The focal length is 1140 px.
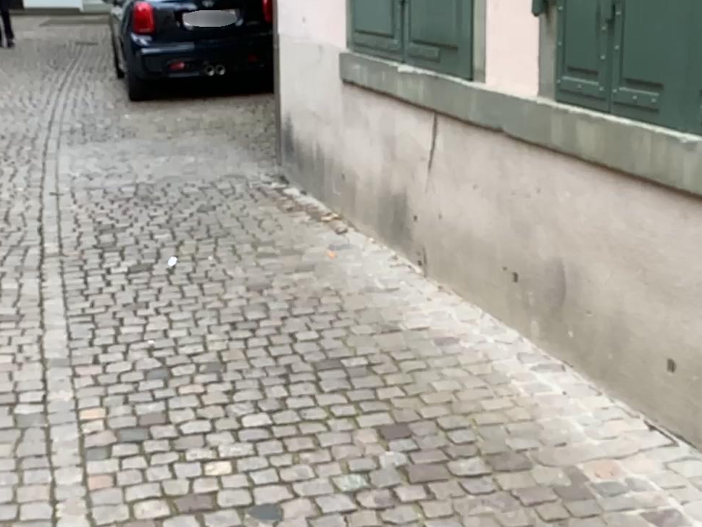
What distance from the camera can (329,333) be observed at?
4302 mm

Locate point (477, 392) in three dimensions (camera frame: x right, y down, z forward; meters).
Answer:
(0.40, 0.42, 3.72)

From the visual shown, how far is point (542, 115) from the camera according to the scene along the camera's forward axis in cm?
390

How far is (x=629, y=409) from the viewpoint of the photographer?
3.54 meters

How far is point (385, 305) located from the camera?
460 cm

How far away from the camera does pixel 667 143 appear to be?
3233 millimetres

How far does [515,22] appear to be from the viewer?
13.3ft

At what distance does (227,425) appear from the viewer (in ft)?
11.5

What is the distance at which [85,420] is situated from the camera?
3563mm

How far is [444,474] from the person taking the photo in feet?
10.4
